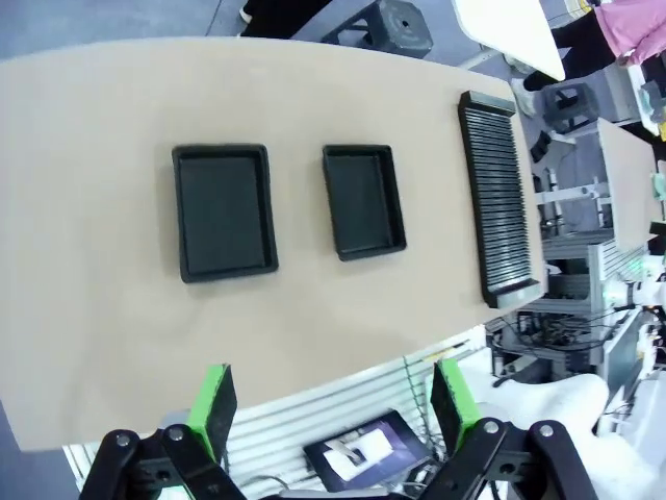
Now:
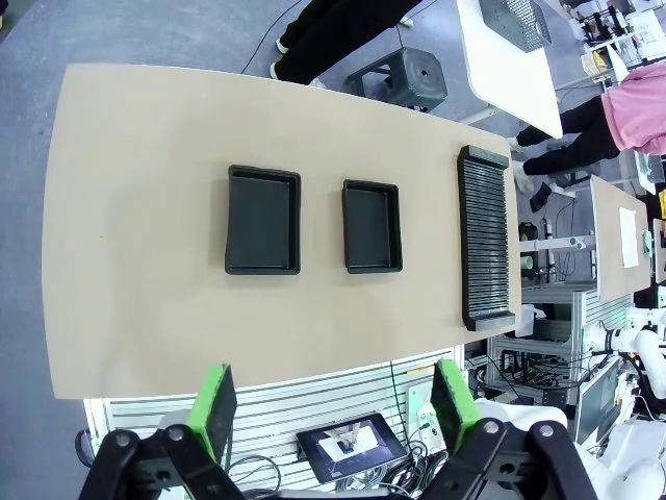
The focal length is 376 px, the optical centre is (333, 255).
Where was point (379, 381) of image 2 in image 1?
[391, 375]
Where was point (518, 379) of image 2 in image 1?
[536, 341]
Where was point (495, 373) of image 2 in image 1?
[512, 336]
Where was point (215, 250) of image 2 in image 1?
[169, 256]
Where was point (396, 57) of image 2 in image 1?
[373, 10]
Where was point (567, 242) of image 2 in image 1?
[578, 192]
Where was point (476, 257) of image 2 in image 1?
[490, 221]
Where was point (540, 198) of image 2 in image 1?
[541, 147]
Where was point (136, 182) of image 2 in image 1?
[65, 186]
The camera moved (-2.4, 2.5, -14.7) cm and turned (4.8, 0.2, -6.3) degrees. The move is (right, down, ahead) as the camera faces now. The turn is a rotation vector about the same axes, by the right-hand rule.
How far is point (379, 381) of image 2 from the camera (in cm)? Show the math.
Match in image 1: (391, 375)
Lens distortion: small
Without the rotation = (391, 375) rotated by (-4.8, -0.2, 6.3) degrees = (376, 416)
Shift in y = 416 - 381 = 35 px
Pixels from centre = 416 - 255 = 161 px
Depth = (focal length * move down - pixels from centre * move ahead) / shift = (376 * 2.5 - 161 * (-14.7)) / 35 = (940 - (-2366.7)) / 35 = 3306.7 / 35 = 94.5 cm
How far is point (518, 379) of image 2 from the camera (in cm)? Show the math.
Match in image 1: (536, 341)
Lens distortion: too large to triangulate
Depth ≈ 200.1 cm
